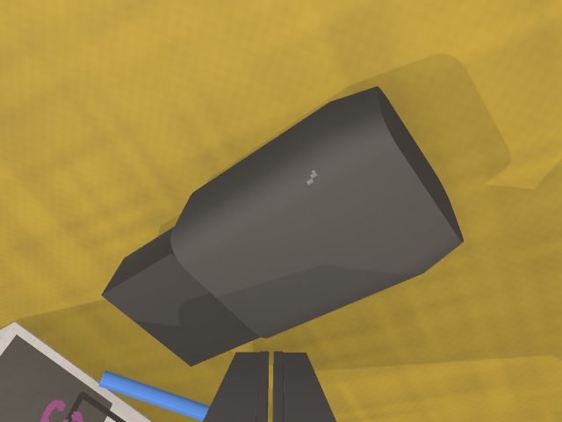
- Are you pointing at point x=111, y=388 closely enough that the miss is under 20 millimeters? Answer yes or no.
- no
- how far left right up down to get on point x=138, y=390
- left 31 millimeters and down 14 millimeters
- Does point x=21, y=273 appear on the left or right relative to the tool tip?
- left
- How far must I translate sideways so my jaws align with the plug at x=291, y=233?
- right 3 millimeters
